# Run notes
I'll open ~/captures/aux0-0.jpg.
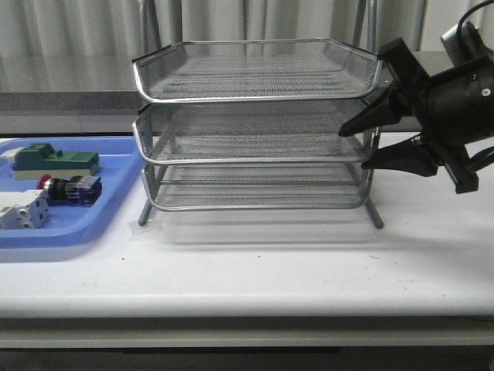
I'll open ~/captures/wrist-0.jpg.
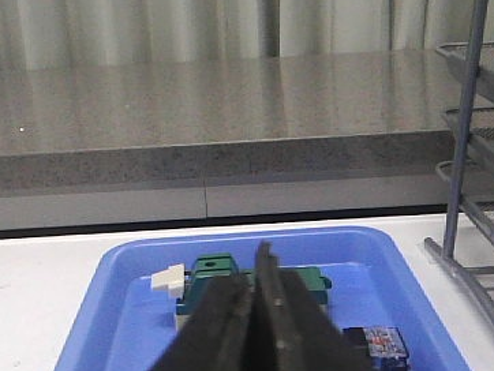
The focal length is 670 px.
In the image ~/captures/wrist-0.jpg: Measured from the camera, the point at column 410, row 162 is 0.714 metres away.
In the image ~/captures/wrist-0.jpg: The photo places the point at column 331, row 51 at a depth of 1.295 metres.
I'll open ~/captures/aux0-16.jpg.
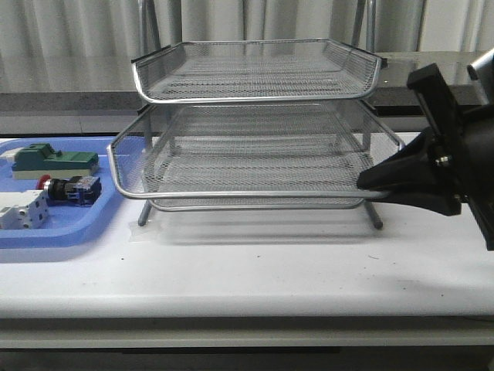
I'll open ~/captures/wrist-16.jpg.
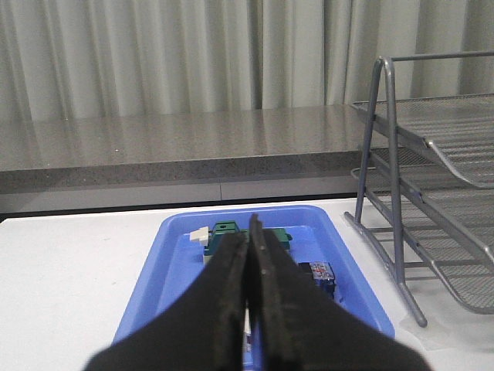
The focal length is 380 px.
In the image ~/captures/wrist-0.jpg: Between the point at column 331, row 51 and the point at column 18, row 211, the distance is 0.756 metres.
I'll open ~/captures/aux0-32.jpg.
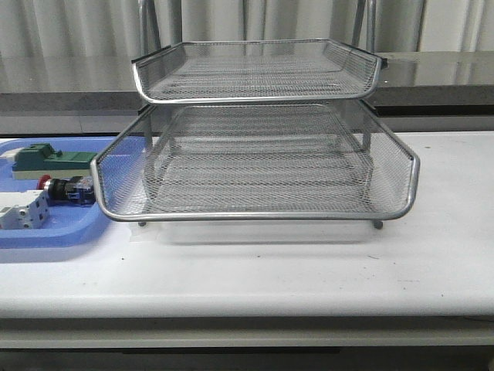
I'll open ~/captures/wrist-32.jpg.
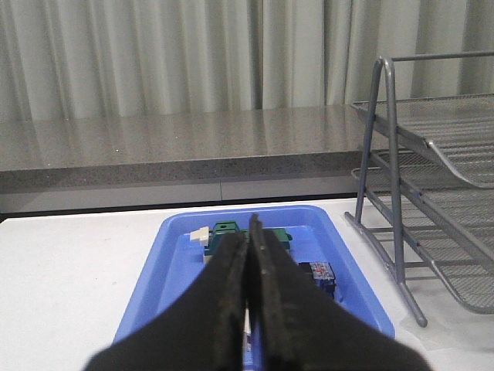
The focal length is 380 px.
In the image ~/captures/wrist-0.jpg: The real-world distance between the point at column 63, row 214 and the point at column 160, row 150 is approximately 0.132 metres.
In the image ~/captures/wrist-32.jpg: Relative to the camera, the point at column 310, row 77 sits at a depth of 1.276 metres.
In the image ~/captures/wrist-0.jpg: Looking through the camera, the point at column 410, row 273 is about 0.543 metres away.
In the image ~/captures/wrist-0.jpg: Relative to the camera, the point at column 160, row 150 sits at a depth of 0.708 metres.
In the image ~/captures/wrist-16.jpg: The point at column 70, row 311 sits 0.452 metres from the camera.
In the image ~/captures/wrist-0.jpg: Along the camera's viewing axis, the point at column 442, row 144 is 0.705 metres out.
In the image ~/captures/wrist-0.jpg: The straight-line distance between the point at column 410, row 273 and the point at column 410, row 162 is 0.200 metres.
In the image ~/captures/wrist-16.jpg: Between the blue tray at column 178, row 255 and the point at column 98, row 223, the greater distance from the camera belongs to the point at column 98, row 223.
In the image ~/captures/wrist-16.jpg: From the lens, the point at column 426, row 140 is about 0.369 metres away.
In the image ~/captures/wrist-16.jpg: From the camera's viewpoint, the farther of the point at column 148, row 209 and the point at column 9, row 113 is the point at column 9, row 113.
